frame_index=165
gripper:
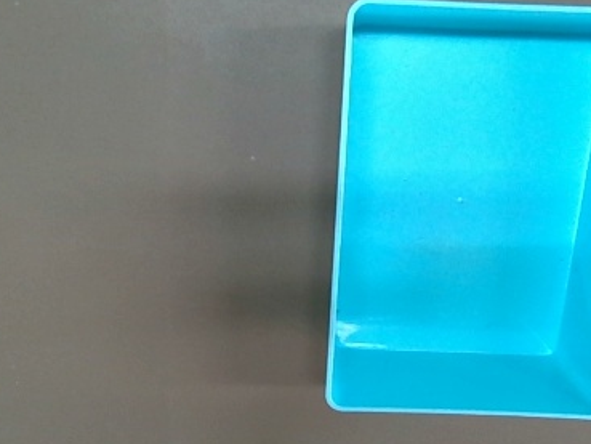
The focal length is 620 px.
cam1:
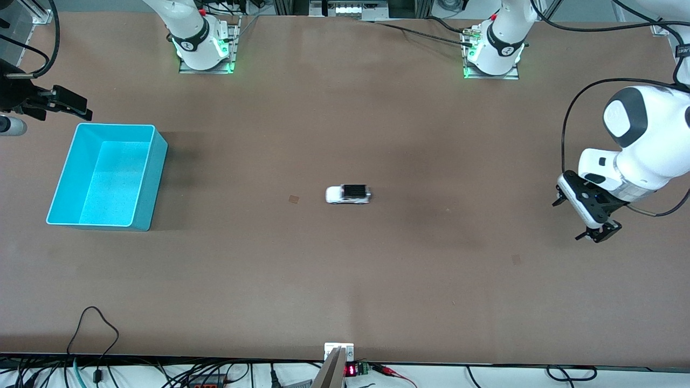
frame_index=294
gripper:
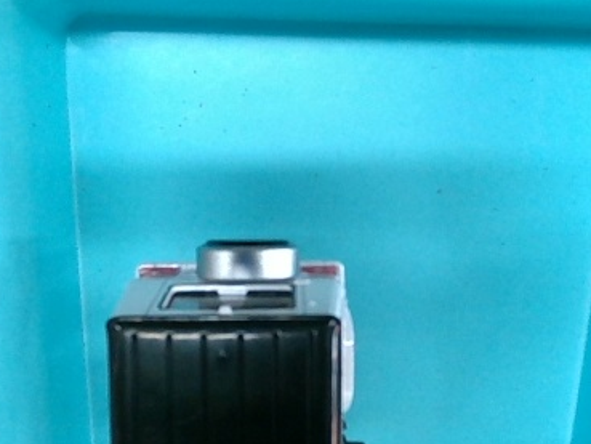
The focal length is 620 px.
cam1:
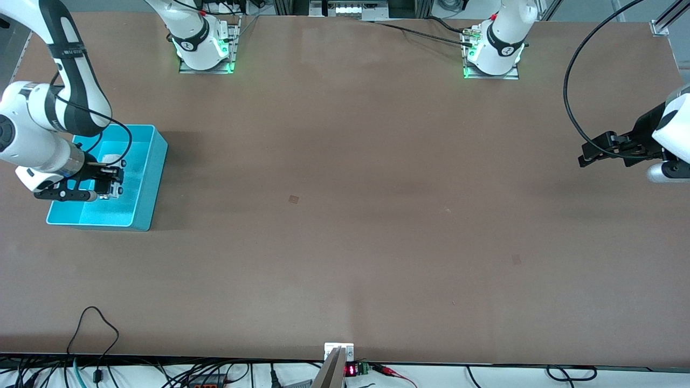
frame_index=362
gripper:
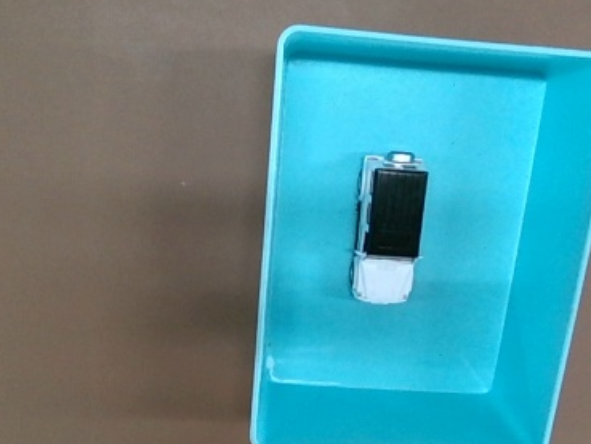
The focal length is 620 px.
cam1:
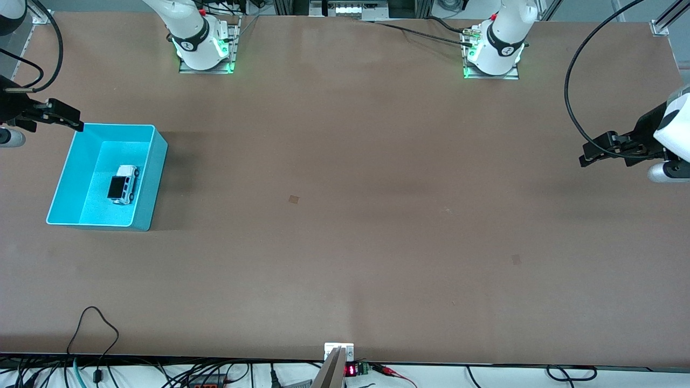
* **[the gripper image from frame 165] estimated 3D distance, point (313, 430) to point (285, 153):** 28.2 cm.
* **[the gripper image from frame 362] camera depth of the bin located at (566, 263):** 47.9 cm.
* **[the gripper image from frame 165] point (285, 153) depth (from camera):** 55.9 cm.
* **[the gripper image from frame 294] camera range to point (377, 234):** 25.7 cm.
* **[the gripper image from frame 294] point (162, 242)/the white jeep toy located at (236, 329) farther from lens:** Point (162, 242).
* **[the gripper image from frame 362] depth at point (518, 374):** 53.9 cm.
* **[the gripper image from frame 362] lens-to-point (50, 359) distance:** 56.0 cm.
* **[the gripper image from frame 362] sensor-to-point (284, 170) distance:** 53.5 cm.
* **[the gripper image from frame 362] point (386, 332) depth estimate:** 57.1 cm.
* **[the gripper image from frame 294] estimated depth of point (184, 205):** 24.7 cm.
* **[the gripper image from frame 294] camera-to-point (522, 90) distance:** 25.1 cm.
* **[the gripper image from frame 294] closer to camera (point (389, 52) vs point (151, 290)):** Point (151, 290).
